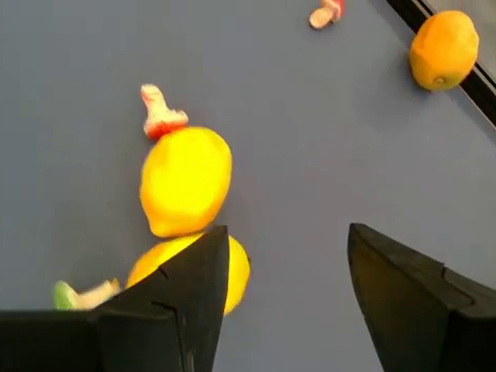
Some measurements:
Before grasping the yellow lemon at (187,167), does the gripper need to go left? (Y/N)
Y

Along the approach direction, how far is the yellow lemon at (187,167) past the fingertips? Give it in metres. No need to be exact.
0.08 m

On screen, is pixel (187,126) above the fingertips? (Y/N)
Y

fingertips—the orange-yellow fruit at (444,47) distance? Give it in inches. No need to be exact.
11 in

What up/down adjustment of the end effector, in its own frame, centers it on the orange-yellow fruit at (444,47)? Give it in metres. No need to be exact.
up: 0.07 m

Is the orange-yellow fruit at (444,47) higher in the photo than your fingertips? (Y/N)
Y

